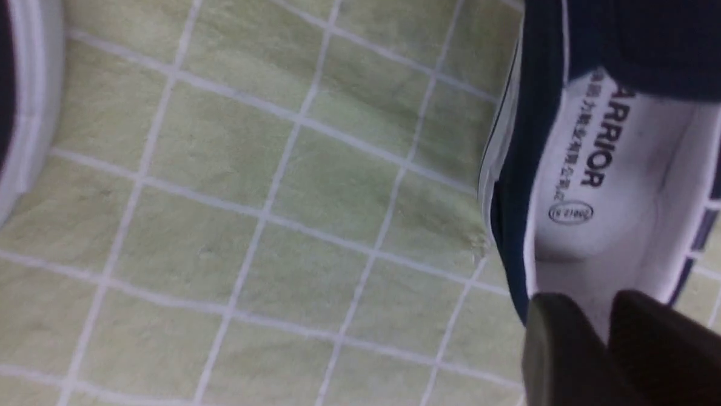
**Question:** What depth does the camera see the surface at (707, 281) at? Tell me briefly.
**Answer:** Estimated at 25.3 centimeters.

**Question:** What depth does the camera see the surface at (235, 125) at? Tell me briefly.
**Answer:** Estimated at 19.4 centimeters.

**Question:** What depth does the camera see the surface at (37, 311) at? Tell me briefly.
**Answer:** Estimated at 18.5 centimeters.

**Question:** What depth does the camera see the surface at (372, 383) at? Tell me briefly.
**Answer:** Estimated at 21.7 centimeters.

**Question:** What depth does the camera see the surface at (228, 192) at? Tell me briefly.
**Answer:** Estimated at 19.6 centimeters.

**Question:** What depth does the camera see the surface at (180, 346) at? Tell me briefly.
**Answer:** Estimated at 19.7 centimeters.

**Question:** Compute the norm of the vector from the surface at (471, 183) to the surface at (372, 383). Tell me briefly.
**Answer:** That's roughly 8.8 centimeters.

